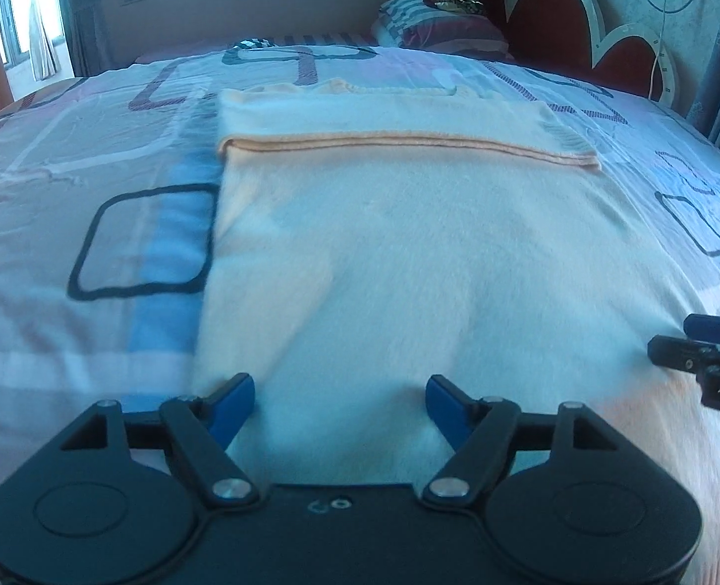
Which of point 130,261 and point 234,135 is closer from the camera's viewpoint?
point 130,261

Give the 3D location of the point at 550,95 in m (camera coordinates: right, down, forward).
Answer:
(0.331, -0.336, 0.507)

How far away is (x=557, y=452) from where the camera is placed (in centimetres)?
6.8

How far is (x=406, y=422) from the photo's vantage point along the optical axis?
0.147m

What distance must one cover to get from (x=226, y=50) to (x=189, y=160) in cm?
42.4

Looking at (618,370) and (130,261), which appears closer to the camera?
(618,370)

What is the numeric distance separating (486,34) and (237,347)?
1.655 m

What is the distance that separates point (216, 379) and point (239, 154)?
193mm

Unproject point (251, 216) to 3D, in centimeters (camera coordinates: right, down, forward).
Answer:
(-6.9, -4.9, 22.4)

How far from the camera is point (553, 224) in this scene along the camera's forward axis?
0.825ft

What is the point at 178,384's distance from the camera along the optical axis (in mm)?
151

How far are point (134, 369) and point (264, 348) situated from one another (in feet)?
0.224

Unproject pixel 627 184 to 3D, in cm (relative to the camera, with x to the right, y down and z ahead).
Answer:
(32.0, -12.8, 34.1)

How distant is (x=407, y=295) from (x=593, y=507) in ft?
0.490

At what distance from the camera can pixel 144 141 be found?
30.6cm

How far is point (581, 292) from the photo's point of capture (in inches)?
8.14

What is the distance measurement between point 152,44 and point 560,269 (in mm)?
2262

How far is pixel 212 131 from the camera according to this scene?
316mm

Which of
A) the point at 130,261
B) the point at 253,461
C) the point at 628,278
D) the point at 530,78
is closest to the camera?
the point at 253,461

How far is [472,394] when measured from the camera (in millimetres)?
157

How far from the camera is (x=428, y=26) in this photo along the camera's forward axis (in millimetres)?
1239

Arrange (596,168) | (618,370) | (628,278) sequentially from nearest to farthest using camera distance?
1. (618,370)
2. (628,278)
3. (596,168)

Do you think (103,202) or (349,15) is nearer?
(103,202)
